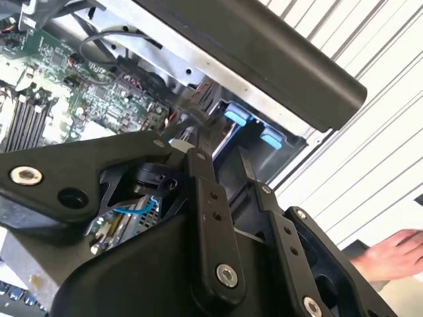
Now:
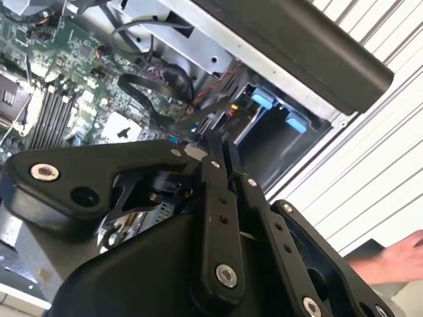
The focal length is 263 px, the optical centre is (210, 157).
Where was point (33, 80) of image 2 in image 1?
[3, 89]
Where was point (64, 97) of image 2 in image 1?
[36, 107]
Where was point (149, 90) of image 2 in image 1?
[125, 99]
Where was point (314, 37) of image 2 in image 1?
[285, 55]
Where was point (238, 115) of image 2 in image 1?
[213, 130]
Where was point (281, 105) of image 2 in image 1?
[257, 120]
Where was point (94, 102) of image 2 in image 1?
[69, 111]
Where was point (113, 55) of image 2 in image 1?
[87, 63]
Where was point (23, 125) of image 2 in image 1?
out of view
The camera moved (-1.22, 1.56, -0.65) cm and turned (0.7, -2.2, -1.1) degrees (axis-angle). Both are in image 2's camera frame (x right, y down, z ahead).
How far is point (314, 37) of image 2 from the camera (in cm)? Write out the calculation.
Match in image 1: (285, 55)
Lens distortion: small
With the camera's turn undone = (285, 55) rotated by (-0.7, 2.2, 1.1) degrees = (298, 59)
Shift in y = 59 - 37 = 22 px
Pixels from centre = 59 - 157 = -98 px
Depth = (focal length * move down - pixels from centre * move ahead) / shift = (263 * 1.56 - (-98) * (-0.65)) / 22 = (410.28 - 63.7) / 22 = 346.58 / 22 = 15.8 cm
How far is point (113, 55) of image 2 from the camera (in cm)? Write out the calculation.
Match in image 1: (87, 63)
Lens distortion: small
With the camera's turn undone = (87, 63) rotated by (-0.7, 2.2, 1.1) degrees = (101, 66)
Shift in x = 101 - 113 = -12 px
Pixels from centre = 101 - 210 = -109 px
Depth = (focal length * move right - pixels from centre * move ahead) / shift = (263 * (-1.22) - (-109) * (-0.65)) / (-12) = (-320.86 - 70.85) / (-12) = -391.71 / (-12) = 32.6 cm
